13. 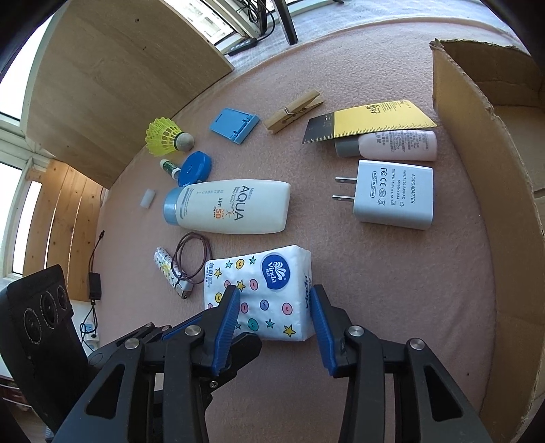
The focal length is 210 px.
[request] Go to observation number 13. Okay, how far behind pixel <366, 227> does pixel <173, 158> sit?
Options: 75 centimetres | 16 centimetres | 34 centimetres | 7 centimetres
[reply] 16 centimetres
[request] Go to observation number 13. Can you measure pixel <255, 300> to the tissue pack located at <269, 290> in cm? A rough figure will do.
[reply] 1 centimetre
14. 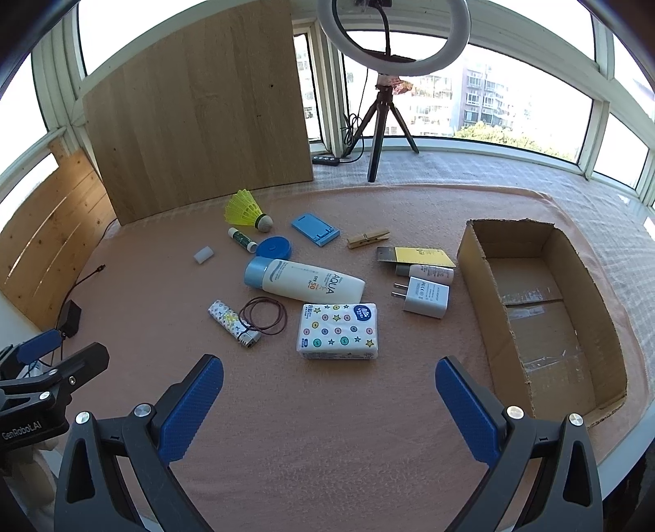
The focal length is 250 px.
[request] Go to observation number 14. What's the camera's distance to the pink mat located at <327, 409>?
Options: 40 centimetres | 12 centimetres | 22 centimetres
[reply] 22 centimetres
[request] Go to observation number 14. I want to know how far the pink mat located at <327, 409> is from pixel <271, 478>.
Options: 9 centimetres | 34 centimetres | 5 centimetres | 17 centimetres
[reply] 9 centimetres
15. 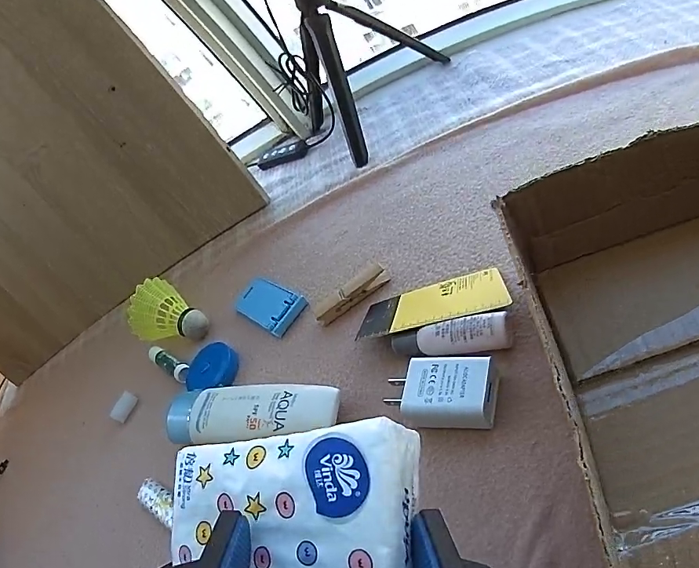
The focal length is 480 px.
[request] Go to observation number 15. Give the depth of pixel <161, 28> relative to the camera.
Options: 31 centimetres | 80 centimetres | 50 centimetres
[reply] 50 centimetres
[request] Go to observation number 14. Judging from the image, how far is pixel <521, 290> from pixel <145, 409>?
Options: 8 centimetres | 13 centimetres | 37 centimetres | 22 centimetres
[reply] 37 centimetres
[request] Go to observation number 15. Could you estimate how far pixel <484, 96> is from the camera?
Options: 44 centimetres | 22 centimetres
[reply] 44 centimetres
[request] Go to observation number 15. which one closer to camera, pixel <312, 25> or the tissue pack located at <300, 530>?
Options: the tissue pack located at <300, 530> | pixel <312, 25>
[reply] the tissue pack located at <300, 530>
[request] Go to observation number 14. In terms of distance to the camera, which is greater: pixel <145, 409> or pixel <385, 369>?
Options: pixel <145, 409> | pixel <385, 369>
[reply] pixel <385, 369>
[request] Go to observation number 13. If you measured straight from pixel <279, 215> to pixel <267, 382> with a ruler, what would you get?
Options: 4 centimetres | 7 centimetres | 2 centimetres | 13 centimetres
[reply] 13 centimetres
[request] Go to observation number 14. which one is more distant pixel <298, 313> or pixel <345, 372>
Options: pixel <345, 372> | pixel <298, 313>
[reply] pixel <298, 313>
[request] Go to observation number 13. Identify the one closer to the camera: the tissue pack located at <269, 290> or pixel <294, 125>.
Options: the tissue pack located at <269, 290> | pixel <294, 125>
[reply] the tissue pack located at <269, 290>
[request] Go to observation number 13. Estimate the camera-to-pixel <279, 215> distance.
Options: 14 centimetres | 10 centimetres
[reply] 14 centimetres
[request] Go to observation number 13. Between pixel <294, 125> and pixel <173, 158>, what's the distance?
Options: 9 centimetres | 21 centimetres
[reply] 21 centimetres
